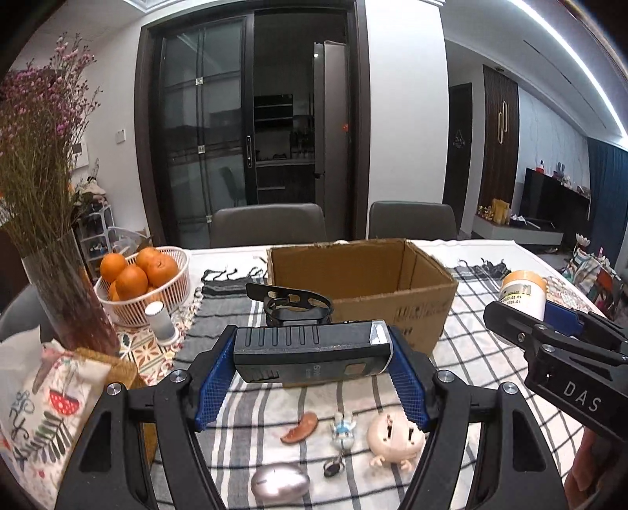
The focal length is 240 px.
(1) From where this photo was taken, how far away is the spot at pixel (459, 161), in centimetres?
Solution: The camera is 260.4 cm from the spot at pixel (459, 161).
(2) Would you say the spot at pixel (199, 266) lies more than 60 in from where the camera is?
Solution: No
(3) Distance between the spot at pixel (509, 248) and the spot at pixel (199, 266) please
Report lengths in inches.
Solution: Approximately 43.6 in.
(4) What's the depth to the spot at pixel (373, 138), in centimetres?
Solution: 131.8 cm.
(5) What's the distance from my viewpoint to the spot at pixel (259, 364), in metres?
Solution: Around 0.094 m.
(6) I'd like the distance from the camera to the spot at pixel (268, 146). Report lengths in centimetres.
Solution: Maybe 323.6 cm.
